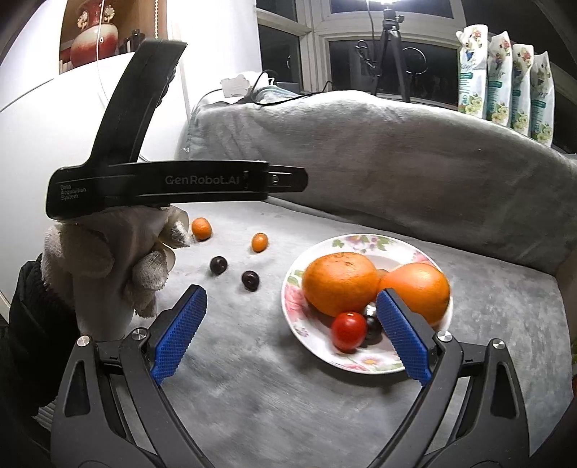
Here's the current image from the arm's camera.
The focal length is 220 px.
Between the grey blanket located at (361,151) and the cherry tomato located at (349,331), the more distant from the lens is the grey blanket.
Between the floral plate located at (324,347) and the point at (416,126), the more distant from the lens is the point at (416,126).
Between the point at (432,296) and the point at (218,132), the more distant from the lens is the point at (218,132).
